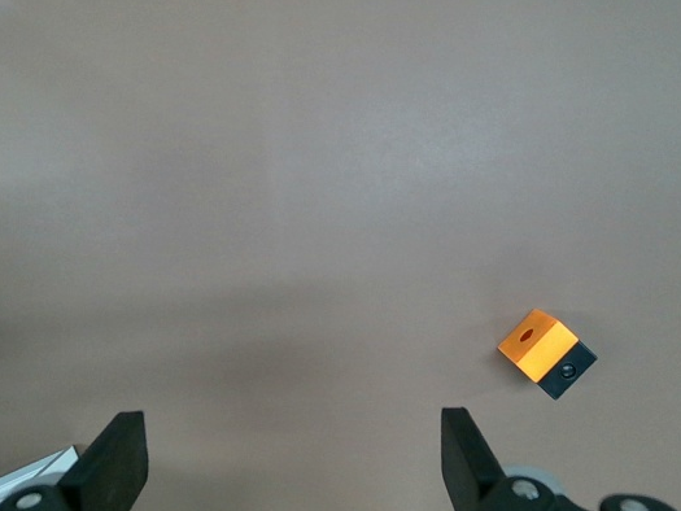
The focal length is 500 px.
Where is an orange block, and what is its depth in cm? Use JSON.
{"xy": [538, 343], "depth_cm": 57.4}
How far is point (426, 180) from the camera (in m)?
0.641
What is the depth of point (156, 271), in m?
0.663
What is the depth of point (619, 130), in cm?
62.7
